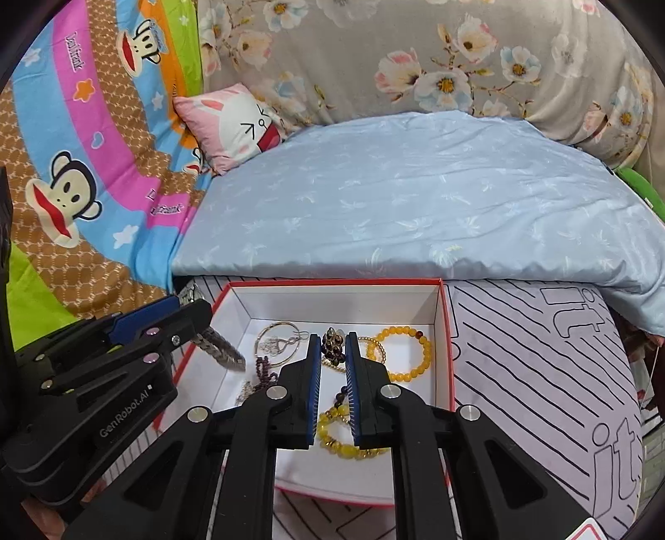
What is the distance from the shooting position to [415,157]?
540 millimetres

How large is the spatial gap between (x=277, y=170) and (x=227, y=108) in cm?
38.3

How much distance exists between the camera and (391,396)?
6.9 cm

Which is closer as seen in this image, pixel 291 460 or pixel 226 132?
pixel 291 460

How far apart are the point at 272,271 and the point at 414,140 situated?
58.8cm

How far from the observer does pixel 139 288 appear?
394mm

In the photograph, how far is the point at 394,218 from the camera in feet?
1.162

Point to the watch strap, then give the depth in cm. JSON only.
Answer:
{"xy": [222, 351], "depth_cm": 16.2}

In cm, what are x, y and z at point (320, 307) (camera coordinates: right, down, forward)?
(-1.4, 2.9, 27.2)

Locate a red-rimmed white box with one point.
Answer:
[440,315]

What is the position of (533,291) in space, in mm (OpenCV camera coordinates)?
(246, 14, 247)

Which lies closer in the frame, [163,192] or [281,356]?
[281,356]

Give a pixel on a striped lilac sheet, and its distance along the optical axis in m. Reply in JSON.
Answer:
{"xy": [540, 374], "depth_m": 0.176}

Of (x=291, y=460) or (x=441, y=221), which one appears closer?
(x=291, y=460)

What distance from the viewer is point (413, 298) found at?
23.7 centimetres

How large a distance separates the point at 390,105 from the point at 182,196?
31.11 inches

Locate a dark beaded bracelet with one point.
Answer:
(334,347)

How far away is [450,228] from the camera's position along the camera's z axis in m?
0.312

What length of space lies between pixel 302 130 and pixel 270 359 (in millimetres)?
955

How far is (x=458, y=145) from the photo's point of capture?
0.576 meters

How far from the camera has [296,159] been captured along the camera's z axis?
668 mm
